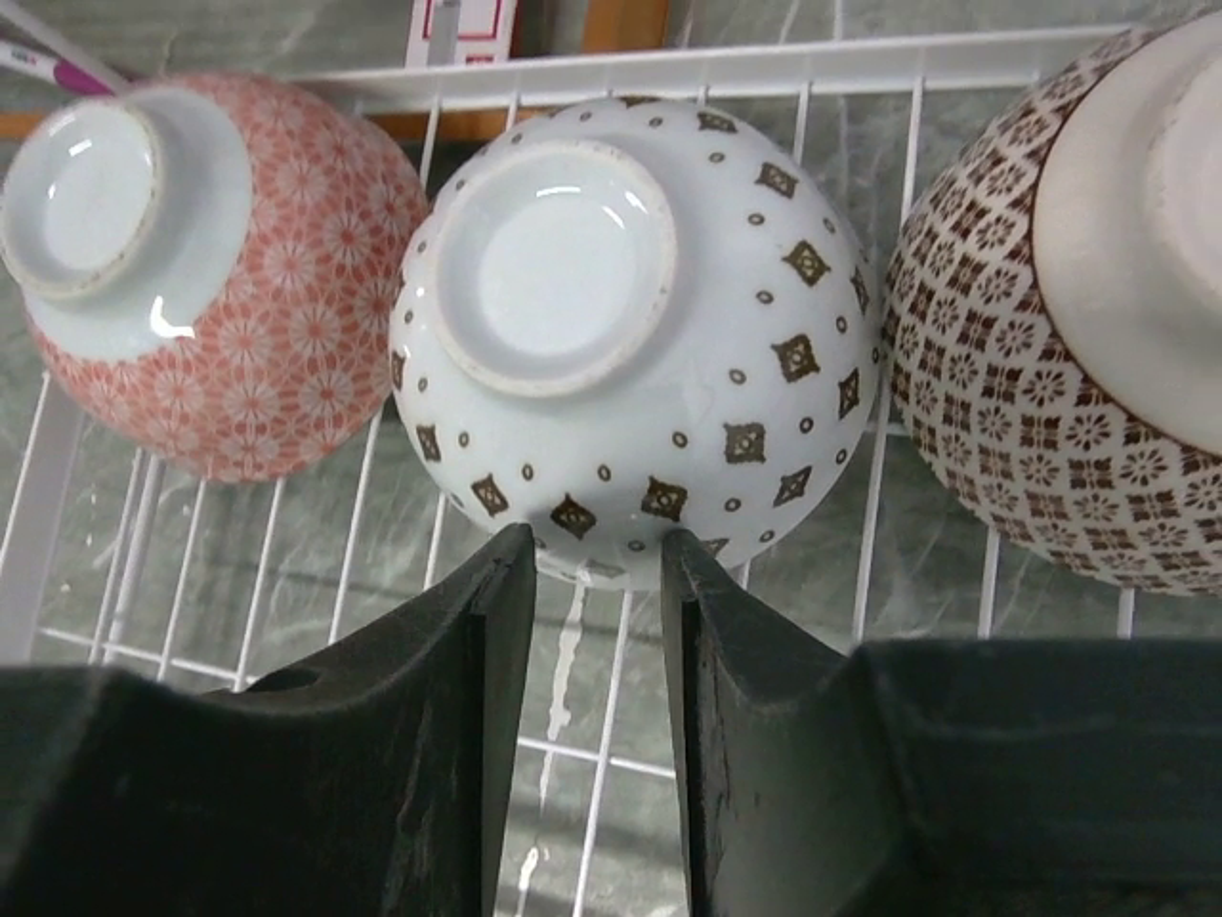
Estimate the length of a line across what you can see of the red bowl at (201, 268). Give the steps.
Physical size ≈ 9.9 cm
Edges: (162, 455), (241, 75)
Size in pixels = √((241 - 162)² + (455 - 75)²) = 388 px
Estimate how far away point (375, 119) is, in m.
0.228
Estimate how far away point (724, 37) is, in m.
0.240
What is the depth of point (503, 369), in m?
0.134
